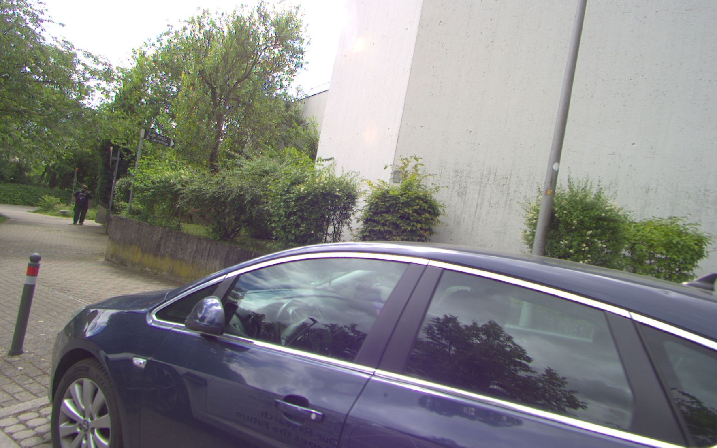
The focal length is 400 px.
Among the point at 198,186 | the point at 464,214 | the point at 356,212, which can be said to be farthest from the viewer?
the point at 198,186

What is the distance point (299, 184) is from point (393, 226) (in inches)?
71.1

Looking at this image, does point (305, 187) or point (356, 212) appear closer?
point (305, 187)

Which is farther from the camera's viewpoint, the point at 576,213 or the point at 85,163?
the point at 85,163

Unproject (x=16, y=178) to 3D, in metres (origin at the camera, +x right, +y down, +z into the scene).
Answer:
(-24.81, -3.18, 28.97)

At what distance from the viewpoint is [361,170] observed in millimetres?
7930

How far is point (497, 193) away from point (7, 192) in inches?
1295

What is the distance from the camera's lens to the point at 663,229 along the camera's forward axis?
185 inches

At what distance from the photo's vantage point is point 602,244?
174 inches

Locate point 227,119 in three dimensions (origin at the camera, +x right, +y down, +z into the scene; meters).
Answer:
(-3.65, -2.82, 11.21)

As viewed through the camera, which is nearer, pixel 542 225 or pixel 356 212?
pixel 542 225

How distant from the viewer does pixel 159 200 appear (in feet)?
26.9

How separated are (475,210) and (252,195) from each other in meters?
3.80

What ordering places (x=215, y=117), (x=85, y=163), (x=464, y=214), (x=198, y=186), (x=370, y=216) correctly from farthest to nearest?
1. (x=85, y=163)
2. (x=215, y=117)
3. (x=198, y=186)
4. (x=464, y=214)
5. (x=370, y=216)

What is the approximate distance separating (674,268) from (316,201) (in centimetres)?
461

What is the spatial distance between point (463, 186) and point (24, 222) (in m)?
17.8

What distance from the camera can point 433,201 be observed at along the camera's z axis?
5.95m

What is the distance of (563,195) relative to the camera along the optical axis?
4.81 meters

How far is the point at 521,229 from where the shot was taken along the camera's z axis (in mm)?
6168

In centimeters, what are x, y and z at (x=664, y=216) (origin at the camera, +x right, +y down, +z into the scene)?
(416, -10, 545)

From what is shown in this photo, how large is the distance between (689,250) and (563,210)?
1.36 meters

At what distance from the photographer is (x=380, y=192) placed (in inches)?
236

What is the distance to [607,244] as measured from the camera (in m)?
4.63
